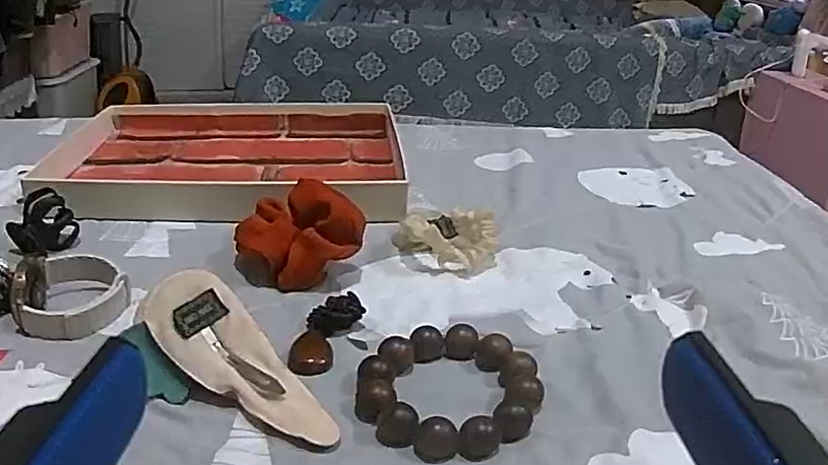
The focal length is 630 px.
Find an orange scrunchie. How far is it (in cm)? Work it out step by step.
Position in the image: (306, 231)
Opposite edges: (265, 269), (341, 193)
Size in pixels = √((341 − 265)² + (269 − 193)²) = 107 px
True size ≈ 6.9 cm
Depth = focal length × true size ÷ size in pixels = 630 × 6.9 ÷ 107 = 40.6 cm
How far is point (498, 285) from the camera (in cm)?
40.4
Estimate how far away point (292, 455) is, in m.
0.256
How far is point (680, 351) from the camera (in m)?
0.102
